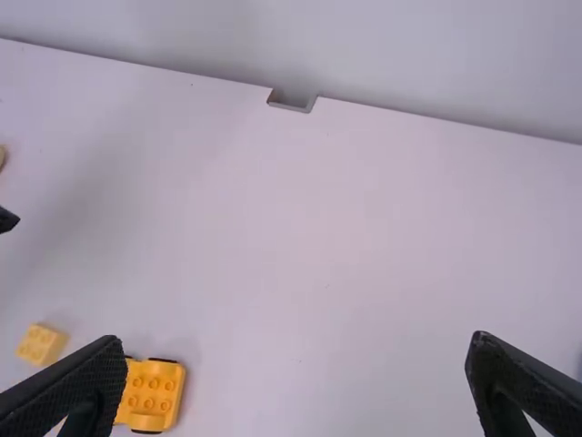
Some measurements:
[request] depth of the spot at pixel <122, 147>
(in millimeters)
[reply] 484 mm
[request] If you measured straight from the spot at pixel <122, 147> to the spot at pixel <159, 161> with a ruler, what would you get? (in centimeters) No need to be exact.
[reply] 7 cm
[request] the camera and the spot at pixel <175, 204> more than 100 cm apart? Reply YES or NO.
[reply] NO
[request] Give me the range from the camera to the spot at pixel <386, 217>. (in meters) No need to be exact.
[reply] 0.38 m
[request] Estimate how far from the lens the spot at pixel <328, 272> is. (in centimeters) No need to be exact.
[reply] 37 cm
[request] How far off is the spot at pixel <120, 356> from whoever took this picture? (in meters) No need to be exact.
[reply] 0.09 m
